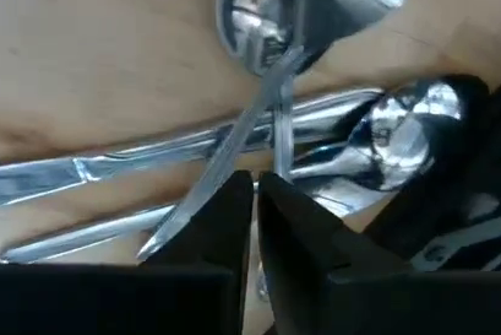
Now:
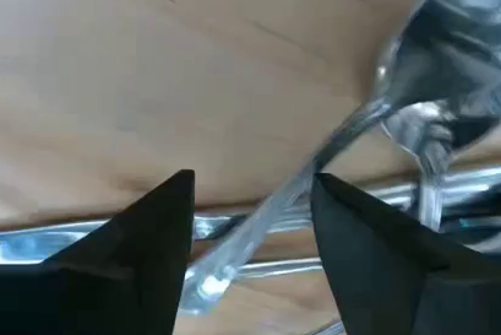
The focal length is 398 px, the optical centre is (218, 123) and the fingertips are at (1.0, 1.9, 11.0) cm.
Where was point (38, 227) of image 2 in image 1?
out of view
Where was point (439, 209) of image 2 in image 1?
[291, 138]
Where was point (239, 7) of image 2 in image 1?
out of view
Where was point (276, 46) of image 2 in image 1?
out of view
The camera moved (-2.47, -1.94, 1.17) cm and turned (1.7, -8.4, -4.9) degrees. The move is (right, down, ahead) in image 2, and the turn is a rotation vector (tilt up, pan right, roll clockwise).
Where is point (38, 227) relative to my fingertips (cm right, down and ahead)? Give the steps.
In image 1: out of view, so can't triangulate
Depth by eye ≈ 15.1 cm
Right of the camera = (x - centre x) · depth / focal length = (38 - 218) · 15.1 / 398 = -6.8 cm
Down from the camera = (y - centre y) · depth / focal length = (227 - 123) · 15.1 / 398 = 3.9 cm
Offset = (right, down, depth) - fingertips = (-6.8, 3.9, 15.1) - (1.0, 1.9, 11.0) = (-7.8, 2.0, 4.1) cm
If I closed now, would that point be between the fingertips? no
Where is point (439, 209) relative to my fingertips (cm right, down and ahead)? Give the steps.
In image 1: (291, 138)
Lens distortion: small
Corrected for the turn = (291, 138) rotated by (-1.7, 8.4, 4.9) degrees = (351, 160)
Shift in x = 351 - 439 = -88 px
Pixels from centre = 351 - 218 = 133 px
Depth = (focal length · move right - pixels from centre · move ahead) / shift = (398 · (-2.47) - 133 · 1.17) / (-88) = (-983.06 - 155.61) / (-88) = -1138.67 / (-88) = 12.9 cm
Right of the camera = (x - centre x) · depth / focal length = (439 - 218) · 12.9 / 398 = 7.2 cm
Down from the camera = (y - centre y) · depth / focal length = (209 - 123) · 12.9 / 398 = 2.8 cm
Offset = (right, down, depth) - fingertips = (7.2, 2.8, 12.9) - (1.0, 1.9, 11.0) = (6.2, 0.9, 1.9) cm
If I closed now, would that point be between the fingertips? no
